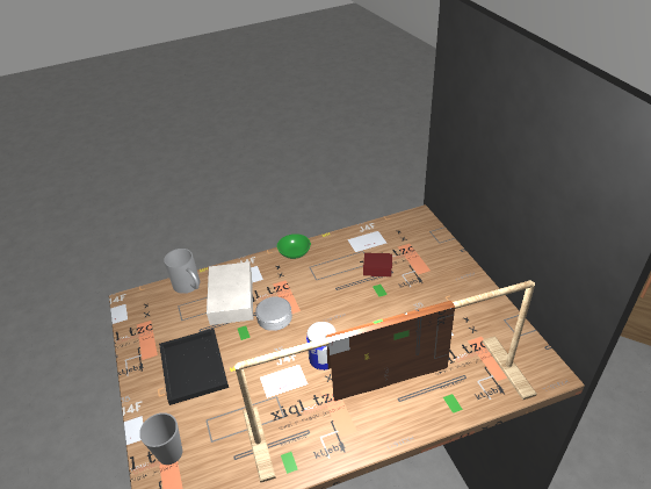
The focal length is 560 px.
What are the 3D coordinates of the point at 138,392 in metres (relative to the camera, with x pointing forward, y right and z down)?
(1.191, -0.409, 0.323)

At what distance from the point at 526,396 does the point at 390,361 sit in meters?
0.314

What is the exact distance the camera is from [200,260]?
2903 millimetres

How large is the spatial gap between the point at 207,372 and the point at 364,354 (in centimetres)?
41.4

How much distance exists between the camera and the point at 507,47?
110.7 centimetres

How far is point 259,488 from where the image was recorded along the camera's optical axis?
1.014m

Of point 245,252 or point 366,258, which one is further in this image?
point 245,252

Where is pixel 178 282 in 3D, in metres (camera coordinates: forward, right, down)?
(1.391, -0.373, 0.097)

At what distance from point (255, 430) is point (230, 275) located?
18.09 inches

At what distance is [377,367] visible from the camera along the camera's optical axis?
102.2cm

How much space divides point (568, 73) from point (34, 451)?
2206mm

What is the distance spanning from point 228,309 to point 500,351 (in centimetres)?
62.0

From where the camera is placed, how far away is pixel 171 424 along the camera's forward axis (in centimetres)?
105.7

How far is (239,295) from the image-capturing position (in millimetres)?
1337

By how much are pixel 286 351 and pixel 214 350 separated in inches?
15.39

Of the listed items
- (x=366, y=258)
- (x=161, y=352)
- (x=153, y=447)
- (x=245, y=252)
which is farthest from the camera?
(x=245, y=252)

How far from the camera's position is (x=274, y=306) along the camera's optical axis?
4.324 ft

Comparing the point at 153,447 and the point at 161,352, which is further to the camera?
the point at 161,352

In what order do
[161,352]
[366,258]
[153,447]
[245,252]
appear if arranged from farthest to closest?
[245,252], [366,258], [161,352], [153,447]

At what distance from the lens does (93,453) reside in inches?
82.00

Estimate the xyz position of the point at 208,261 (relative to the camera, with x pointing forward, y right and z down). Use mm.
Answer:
(2893, -614, 92)

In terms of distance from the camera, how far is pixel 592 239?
1.022 metres

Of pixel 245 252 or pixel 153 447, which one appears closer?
pixel 153 447
